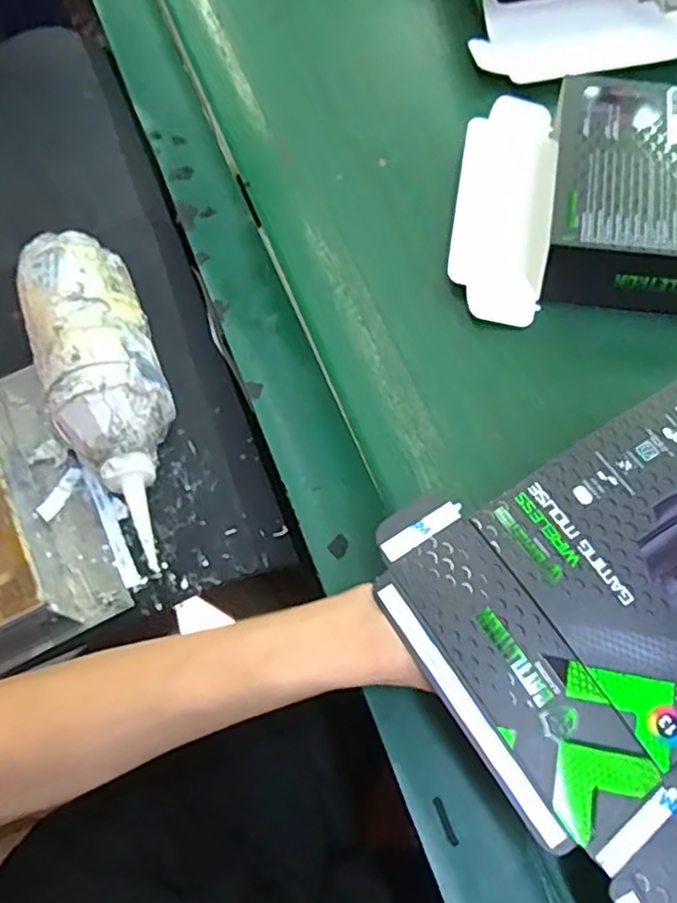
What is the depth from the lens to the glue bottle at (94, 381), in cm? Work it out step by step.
Edges: (47, 231), (157, 574)
Physical size across the line of sight: about 23.7 cm
Apparent size = sqrt((157 - 47)^2 + (574 - 231)^2) = 360 px
Focal length: about 670 px
Depth = focal length * physical size / apparent size = 670 * 23.7 / 360 = 44.1 cm
